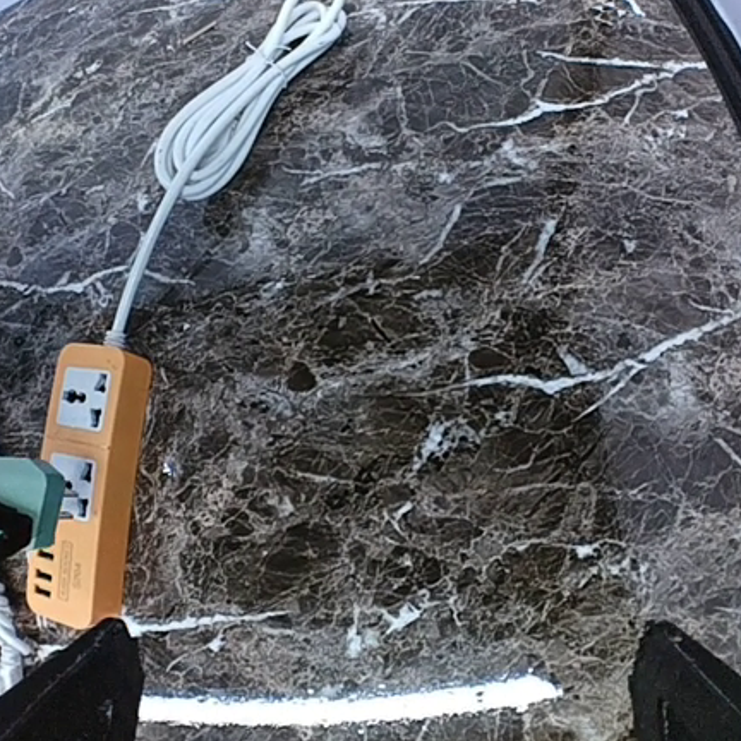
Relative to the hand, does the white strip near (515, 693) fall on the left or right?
The white strip near (515, 693)? right.
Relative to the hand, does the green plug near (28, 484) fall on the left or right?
The green plug near (28, 484)? left.
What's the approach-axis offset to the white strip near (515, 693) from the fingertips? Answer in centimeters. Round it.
It's 10 cm.
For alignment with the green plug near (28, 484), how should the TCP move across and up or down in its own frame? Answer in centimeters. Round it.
Move the gripper 16 cm left and 6 cm down.
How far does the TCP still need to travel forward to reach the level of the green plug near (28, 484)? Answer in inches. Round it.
About 5 in, forward only.
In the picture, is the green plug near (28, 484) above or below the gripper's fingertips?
In the picture, the green plug near (28, 484) is above the gripper's fingertips.
